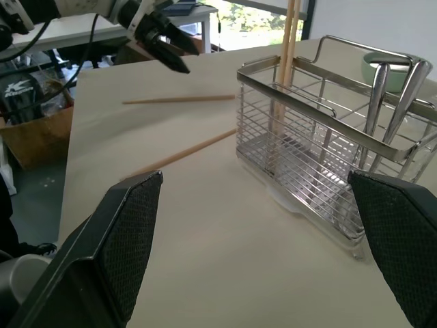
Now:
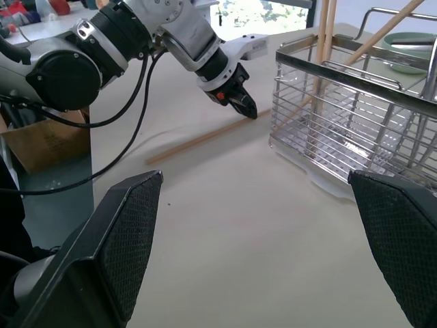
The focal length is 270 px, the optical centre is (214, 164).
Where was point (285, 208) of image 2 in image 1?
[240, 220]
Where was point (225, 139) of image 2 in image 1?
[196, 149]
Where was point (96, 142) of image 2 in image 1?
[74, 146]
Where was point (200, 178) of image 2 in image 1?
[165, 187]
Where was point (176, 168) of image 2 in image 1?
hidden
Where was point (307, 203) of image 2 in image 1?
[262, 217]
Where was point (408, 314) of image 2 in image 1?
on the gripper
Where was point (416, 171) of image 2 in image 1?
hidden
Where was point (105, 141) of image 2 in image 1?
[82, 146]
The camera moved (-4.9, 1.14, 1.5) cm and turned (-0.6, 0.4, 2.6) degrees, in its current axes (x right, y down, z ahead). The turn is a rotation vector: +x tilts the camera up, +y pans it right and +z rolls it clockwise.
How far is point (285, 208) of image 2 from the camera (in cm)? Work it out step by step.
In image 1: (240, 220)
Lens distortion: small
With the camera's turn undone = (240, 220) rotated by (0.6, -0.4, -2.6) degrees = (240, 216)
Parallax in x = 240 − 285 = -45 px
Pixels from centre = 240 − 214 = 26 px
Depth = (focal length × move right − pixels from centre × move ahead) ÷ parallax = (270 × (-4.9) − 26 × 1.5) ÷ (-45) = (-1323 − 39) ÷ (-45) = -1362 ÷ (-45) = 30.3 cm
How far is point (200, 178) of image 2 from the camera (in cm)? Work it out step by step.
In image 1: (165, 187)
Lens distortion: small
With the camera's turn undone = (165, 187) rotated by (0.6, -0.4, -2.6) degrees = (164, 186)
Parallax in x = 164 − 200 = -36 px
Pixels from centre = 164 − 214 = -50 px
Depth = (focal length × move right − pixels from centre × move ahead) ÷ parallax = (270 × (-4.9) − (-50) × 1.5) ÷ (-36) = (-1323 − (-75)) ÷ (-36) = -1248 ÷ (-36) = 34.7 cm
